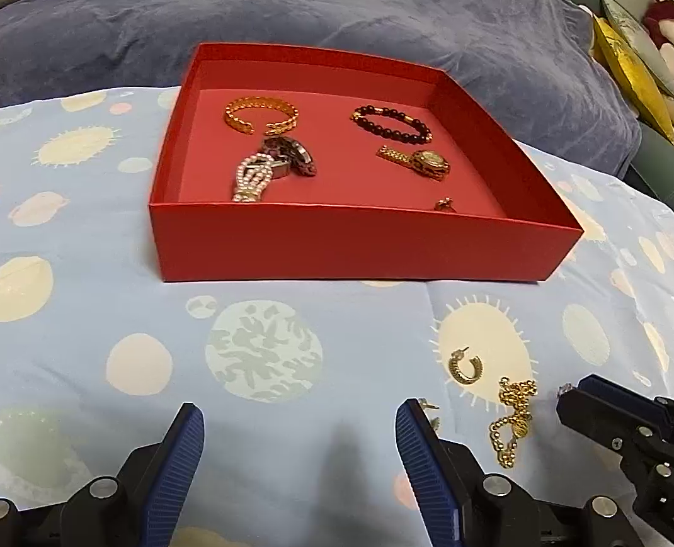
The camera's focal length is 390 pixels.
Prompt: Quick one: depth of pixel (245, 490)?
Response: 0.124 m.

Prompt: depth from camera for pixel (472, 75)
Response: 0.751 m.

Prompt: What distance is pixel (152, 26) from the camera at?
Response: 0.577 m.

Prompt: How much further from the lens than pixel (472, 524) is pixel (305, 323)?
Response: 0.116 m.

